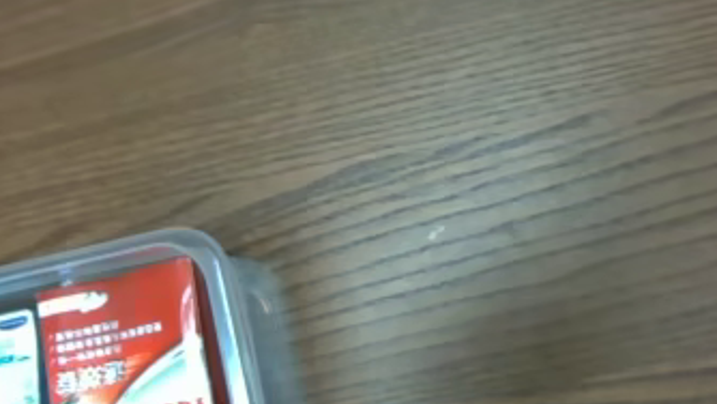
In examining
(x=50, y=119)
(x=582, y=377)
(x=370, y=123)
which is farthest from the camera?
(x=50, y=119)

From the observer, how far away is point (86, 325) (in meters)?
0.291

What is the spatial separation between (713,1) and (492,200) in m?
0.138

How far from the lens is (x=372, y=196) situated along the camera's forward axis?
340mm

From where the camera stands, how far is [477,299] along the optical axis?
0.326m

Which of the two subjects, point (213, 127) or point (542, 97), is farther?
point (213, 127)

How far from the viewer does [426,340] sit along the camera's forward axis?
329 millimetres

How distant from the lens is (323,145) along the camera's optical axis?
34.8cm

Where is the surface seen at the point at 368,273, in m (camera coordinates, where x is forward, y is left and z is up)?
(0.337, -0.005, -0.035)

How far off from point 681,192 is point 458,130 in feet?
0.347

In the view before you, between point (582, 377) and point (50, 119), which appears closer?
point (582, 377)

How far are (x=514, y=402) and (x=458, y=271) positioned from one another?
6.5 cm

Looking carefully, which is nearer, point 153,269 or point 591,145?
point 153,269

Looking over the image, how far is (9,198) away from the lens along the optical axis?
0.378 metres

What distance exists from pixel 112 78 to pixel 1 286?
0.126 m

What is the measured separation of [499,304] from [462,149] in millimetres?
75

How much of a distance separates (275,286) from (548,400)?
0.139 metres

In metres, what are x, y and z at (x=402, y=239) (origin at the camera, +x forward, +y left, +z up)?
(0.336, -0.021, -0.018)

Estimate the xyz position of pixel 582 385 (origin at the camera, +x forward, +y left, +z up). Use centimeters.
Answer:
(31.4, -10.2, -8.3)

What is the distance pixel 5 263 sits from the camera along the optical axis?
374 millimetres

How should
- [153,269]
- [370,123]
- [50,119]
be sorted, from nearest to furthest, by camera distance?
[153,269]
[370,123]
[50,119]

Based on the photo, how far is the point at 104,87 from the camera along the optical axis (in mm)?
374

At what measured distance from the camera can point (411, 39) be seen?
0.344 meters
